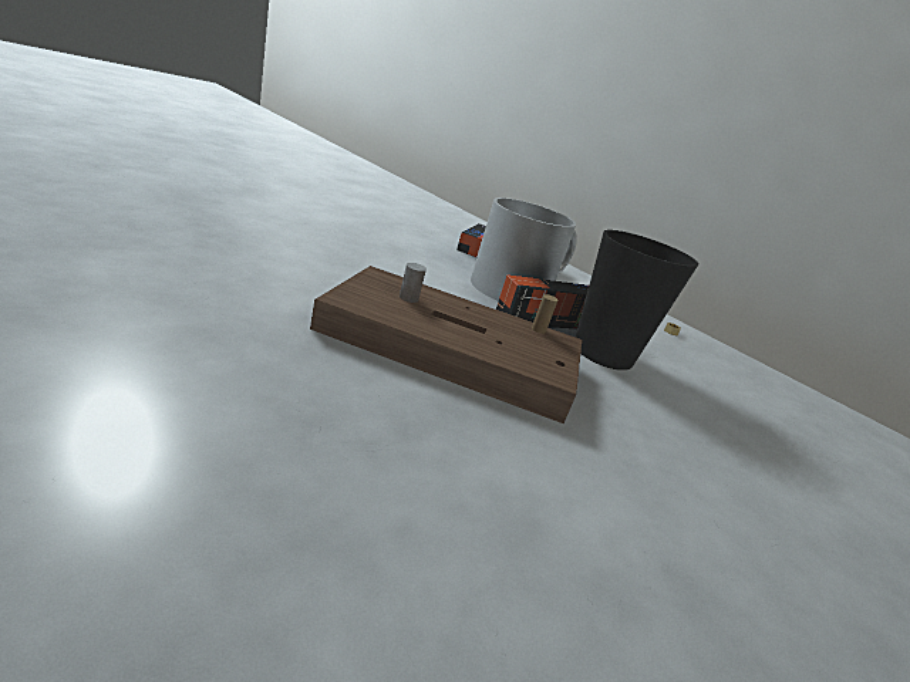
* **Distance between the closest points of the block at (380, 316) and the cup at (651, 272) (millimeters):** 25
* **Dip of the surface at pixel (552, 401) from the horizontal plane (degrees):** 90
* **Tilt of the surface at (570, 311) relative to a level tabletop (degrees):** 90
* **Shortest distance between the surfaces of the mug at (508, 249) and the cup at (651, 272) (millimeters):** 55
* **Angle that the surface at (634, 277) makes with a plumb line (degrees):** 7
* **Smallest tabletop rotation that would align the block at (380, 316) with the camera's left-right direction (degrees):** 15
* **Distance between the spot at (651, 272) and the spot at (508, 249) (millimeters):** 156
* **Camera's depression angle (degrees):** 26
